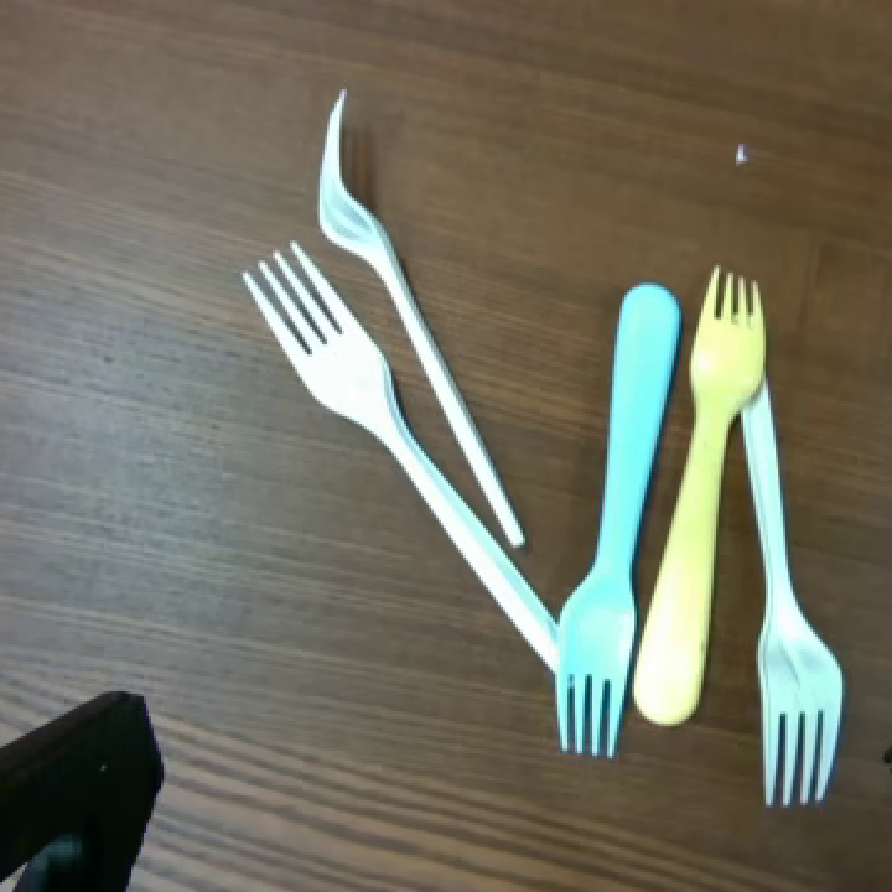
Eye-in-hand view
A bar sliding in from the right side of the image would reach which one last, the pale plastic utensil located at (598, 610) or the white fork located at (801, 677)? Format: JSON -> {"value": "the pale plastic utensil"}
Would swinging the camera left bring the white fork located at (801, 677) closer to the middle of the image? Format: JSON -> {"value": "no"}
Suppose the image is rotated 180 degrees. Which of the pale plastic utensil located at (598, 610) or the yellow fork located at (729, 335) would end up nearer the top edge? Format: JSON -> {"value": "the pale plastic utensil"}
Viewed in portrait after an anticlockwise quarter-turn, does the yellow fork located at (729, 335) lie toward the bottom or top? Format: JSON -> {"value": "top"}
